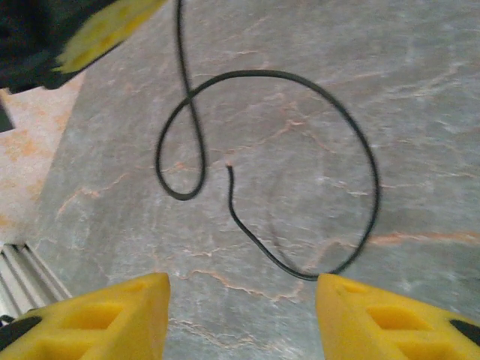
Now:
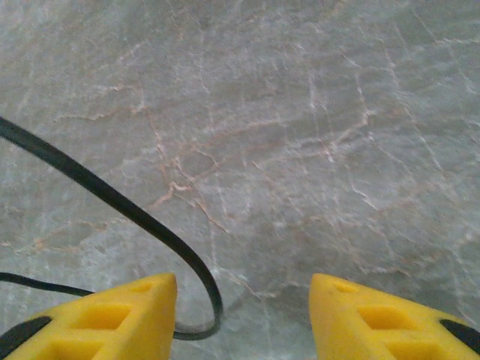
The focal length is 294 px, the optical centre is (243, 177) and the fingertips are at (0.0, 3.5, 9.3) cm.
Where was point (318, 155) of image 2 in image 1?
[410, 97]
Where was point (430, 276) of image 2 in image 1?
out of view
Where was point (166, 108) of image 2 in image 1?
[286, 66]
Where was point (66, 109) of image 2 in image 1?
[200, 70]
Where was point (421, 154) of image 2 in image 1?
out of view
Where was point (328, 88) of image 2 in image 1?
[424, 47]
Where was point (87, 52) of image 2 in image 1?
[217, 27]
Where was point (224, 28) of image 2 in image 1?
[338, 3]
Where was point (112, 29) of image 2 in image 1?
[239, 7]
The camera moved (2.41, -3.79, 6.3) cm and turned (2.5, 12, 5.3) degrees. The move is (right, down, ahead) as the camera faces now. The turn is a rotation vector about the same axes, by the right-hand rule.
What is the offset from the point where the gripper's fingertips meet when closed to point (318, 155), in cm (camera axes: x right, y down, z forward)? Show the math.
Match in image 1: (410, 97)
Lens distortion: small
Without the rotation = (410, 97) rotated by (-2.5, -12, -5.3) degrees = (329, 106)
Parallax in y = 106 - 155 = -49 px
Pixels from centre = 106 - 177 = -71 px
Depth = (focal length × move down - pixels from centre × move ahead) / parallax = (294 × (-3.79) - (-71) × 6.3) / (-49) = (-1114.26 - (-447.3)) / (-49) = -666.96 / (-49) = 13.6 cm
Right of the camera = (x - centre x) × depth / focal length = (318 - 243) × 13.6 / 294 = 3.5 cm
Down from the camera = (y - centre y) × depth / focal length = (155 - 177) × 13.6 / 294 = -1.0 cm
From the fingertips = (right, down, depth) - fingertips = (3.5, -1.0, 13.6) - (0.0, 3.5, 9.3) = (3.5, -4.5, 4.3) cm
Is that point where the fingertips would close? no
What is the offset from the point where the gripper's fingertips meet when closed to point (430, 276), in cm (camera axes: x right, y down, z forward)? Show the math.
Match in image 1: out of view, so can't triangulate
Depth by eye ≈ 10.3 cm
Right of the camera ≈ 6.7 cm
Down from the camera ≈ 3.5 cm
From the fingertips = (right, down, depth) - fingertips = (6.7, 3.5, 10.3) - (0.0, 3.5, 9.3) = (6.7, 0.0, 1.0) cm
Is that point where the fingertips would close? no
